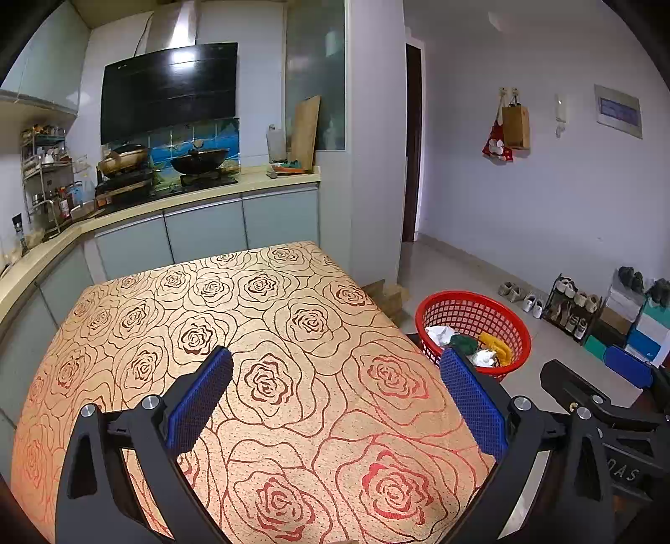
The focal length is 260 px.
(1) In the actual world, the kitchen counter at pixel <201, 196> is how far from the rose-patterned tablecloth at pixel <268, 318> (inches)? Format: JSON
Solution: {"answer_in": 33.2}
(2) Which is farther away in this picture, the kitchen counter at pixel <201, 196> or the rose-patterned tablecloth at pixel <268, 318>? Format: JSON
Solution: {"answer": "kitchen counter"}
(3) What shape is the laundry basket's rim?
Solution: Round
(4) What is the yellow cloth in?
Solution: The yellow cloth is in a red plastic basket on the floor.
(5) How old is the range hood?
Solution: The photo can't show how old the range hood is.
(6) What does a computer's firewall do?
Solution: A firewall filters network traffic to block unwanted connections.
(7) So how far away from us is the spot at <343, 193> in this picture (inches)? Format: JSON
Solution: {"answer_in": 41.3}
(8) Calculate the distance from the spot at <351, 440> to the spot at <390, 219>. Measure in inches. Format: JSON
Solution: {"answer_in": 42.4}
